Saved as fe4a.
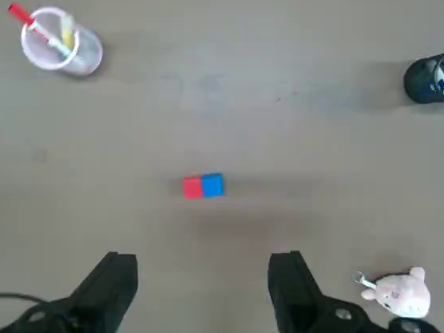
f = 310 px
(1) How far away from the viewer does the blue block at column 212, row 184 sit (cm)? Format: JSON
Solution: {"result_cm": 56.5}
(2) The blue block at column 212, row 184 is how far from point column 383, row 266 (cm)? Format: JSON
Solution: {"result_cm": 38.5}
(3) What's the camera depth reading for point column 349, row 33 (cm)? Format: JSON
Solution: {"result_cm": 55.4}
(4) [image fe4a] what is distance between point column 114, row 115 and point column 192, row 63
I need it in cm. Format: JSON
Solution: {"result_cm": 17.8}
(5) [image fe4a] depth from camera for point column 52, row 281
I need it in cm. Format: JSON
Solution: {"result_cm": 64.5}
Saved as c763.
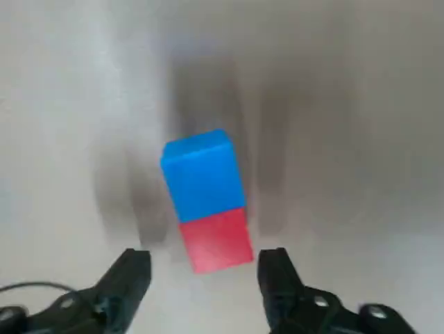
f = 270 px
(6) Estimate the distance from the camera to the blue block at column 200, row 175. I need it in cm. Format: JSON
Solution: {"result_cm": 13.0}
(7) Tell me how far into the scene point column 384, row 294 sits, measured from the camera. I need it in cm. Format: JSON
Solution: {"result_cm": 21.9}
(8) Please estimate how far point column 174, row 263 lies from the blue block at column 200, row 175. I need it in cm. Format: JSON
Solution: {"result_cm": 9.0}
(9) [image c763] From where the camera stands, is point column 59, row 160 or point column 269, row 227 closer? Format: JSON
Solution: {"result": "point column 59, row 160"}
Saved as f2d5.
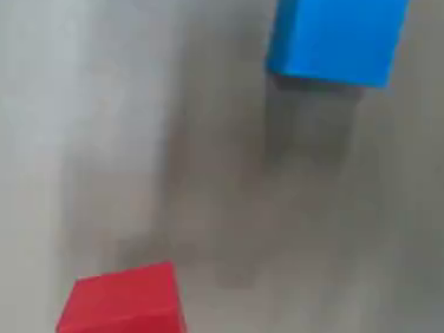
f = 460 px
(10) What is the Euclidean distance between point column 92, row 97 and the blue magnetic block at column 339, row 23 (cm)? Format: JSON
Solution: {"result_cm": 9.8}
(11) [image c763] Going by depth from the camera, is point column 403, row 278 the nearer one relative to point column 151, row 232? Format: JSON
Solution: {"result": false}
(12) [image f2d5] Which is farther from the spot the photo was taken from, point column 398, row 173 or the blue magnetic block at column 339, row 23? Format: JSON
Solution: {"result": "point column 398, row 173"}
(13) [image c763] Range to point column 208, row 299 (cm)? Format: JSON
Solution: {"result_cm": 20.4}
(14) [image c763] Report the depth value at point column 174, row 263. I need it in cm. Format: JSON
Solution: {"result_cm": 18.9}
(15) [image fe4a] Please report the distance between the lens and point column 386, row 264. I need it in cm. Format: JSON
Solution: {"result_cm": 61.5}
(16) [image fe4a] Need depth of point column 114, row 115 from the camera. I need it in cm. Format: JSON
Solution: {"result_cm": 59.0}
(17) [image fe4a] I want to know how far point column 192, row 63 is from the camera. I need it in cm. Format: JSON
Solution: {"result_cm": 57.2}
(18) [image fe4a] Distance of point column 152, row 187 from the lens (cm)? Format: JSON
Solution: {"result_cm": 60.6}
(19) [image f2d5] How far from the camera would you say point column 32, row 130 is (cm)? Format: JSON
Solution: {"result_cm": 18.9}
